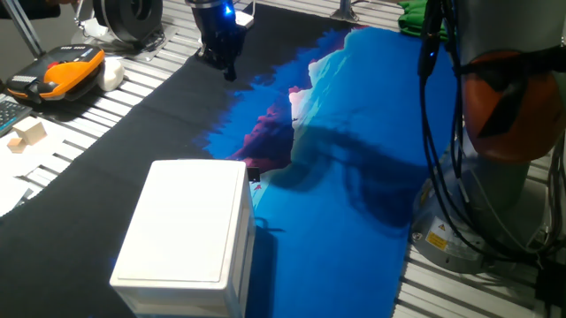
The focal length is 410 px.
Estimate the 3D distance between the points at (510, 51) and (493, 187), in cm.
26.0
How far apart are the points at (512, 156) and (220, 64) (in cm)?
51.8
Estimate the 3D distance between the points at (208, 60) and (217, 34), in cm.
5.0
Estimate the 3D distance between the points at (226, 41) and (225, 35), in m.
0.011
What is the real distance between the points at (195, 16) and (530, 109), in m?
0.537
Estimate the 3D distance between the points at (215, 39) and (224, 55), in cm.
3.7
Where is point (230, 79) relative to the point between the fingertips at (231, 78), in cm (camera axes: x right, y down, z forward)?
0.0, 0.5, -1.4
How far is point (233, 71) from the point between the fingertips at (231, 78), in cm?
1.8
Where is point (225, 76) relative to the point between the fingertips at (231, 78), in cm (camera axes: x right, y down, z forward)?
-0.8, 0.1, -2.4
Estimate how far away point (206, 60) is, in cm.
74.2
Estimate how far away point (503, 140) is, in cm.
49.5
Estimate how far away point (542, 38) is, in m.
0.443
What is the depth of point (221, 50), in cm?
76.3
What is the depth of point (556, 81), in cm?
45.4
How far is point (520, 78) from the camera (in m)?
0.462
